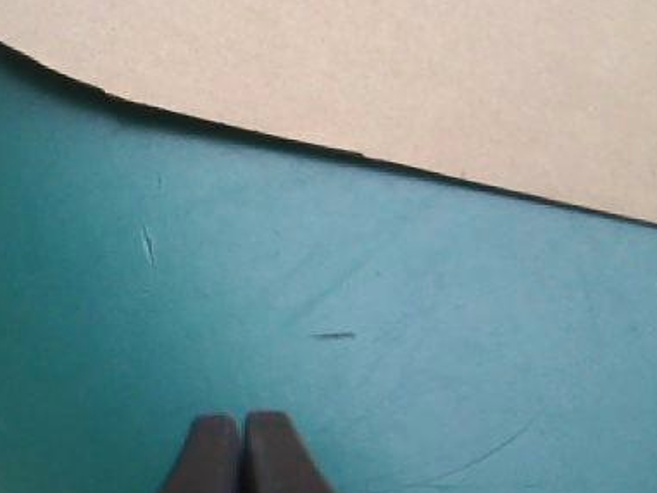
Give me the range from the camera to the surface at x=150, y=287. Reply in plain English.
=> Estimated at 0.202m.
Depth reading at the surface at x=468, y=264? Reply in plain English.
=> I'd estimate 0.207m.
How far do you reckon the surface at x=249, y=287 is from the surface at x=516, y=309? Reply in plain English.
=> The distance is about 0.062m.
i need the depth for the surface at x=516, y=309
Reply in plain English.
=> Around 0.205m.
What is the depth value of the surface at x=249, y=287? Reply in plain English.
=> 0.203m, roughly.
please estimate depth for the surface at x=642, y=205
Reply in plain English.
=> Approximately 0.211m.
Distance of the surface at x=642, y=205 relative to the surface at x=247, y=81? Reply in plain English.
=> It comes to 0.099m.
